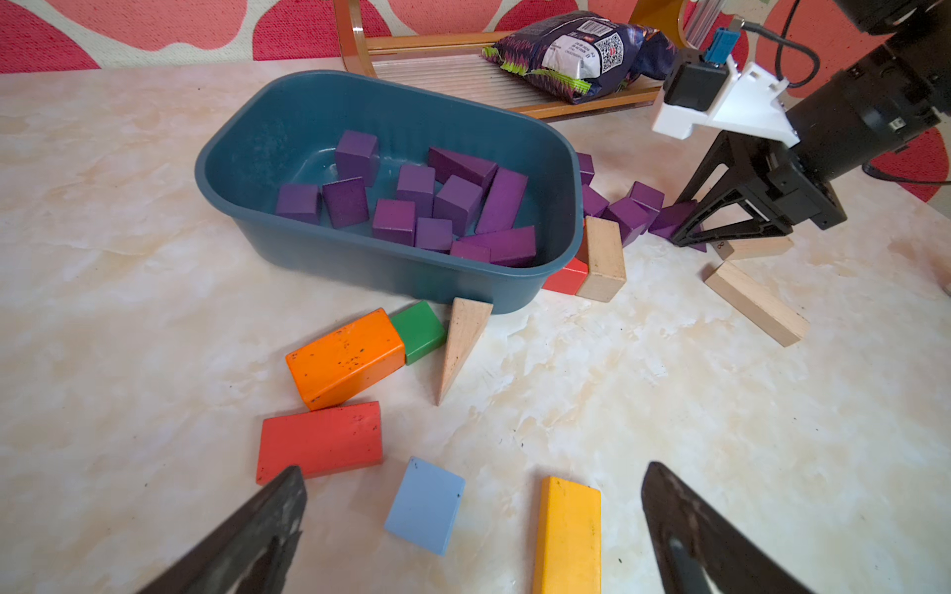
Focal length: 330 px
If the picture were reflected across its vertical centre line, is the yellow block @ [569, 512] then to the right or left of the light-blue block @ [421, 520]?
left
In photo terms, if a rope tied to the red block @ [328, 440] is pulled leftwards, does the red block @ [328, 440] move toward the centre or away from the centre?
away from the centre
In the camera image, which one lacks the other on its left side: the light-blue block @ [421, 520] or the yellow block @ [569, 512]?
the light-blue block
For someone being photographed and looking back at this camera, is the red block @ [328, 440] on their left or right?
right
